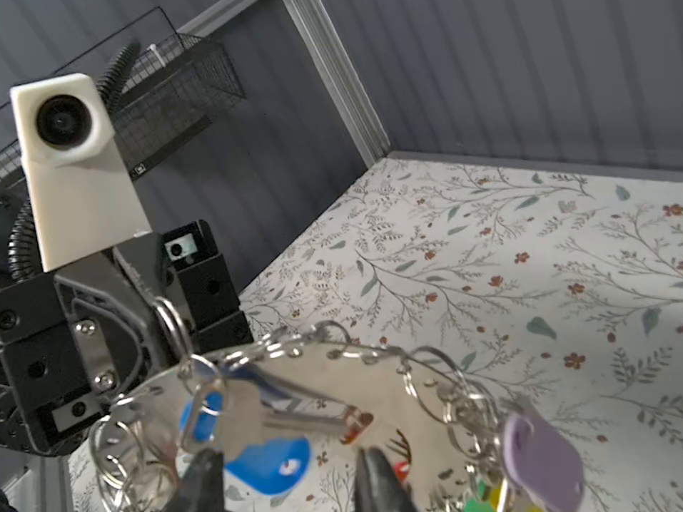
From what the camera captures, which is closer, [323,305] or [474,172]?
[323,305]

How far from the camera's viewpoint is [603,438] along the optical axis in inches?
15.73

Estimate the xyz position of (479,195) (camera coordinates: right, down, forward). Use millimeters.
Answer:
(190, -84, 693)

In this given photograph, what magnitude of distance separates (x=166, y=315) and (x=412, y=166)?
741 millimetres

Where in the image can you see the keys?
[260,433]

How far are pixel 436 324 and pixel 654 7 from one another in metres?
0.37

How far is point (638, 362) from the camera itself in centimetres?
42.8

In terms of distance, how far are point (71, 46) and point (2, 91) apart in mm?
113

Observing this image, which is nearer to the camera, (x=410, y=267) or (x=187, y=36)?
(x=410, y=267)

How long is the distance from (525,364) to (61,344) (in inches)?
15.73

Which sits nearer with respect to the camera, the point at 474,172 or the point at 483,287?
the point at 483,287

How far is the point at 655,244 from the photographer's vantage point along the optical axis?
0.50 metres

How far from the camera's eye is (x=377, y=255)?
70.4 centimetres

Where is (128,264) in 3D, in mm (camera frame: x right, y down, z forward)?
(-83, 3, 180)

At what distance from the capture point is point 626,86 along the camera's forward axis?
1.814 feet

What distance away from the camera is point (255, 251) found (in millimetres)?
894

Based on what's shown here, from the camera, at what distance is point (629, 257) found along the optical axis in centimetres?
50.4

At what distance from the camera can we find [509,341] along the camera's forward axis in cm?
49.9
